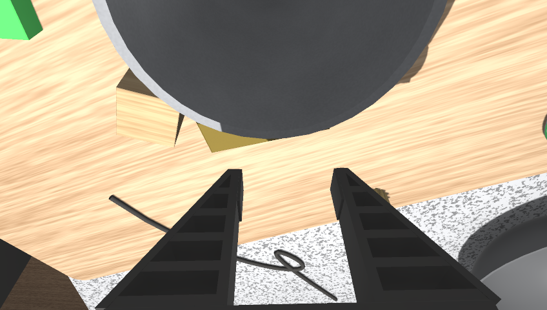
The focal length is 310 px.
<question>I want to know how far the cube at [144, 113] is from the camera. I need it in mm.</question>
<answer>178</answer>
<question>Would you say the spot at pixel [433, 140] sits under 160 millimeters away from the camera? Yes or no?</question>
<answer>no</answer>
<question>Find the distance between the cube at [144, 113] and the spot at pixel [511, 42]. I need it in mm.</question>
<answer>223</answer>
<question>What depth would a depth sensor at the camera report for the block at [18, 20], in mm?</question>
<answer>160</answer>
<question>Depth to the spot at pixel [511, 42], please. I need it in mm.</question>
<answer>189</answer>
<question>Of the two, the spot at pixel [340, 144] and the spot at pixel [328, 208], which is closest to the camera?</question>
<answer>spot at pixel [340, 144]</answer>
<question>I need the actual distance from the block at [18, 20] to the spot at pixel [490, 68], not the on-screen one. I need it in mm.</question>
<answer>274</answer>
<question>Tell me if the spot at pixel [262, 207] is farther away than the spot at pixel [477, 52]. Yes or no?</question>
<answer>yes</answer>
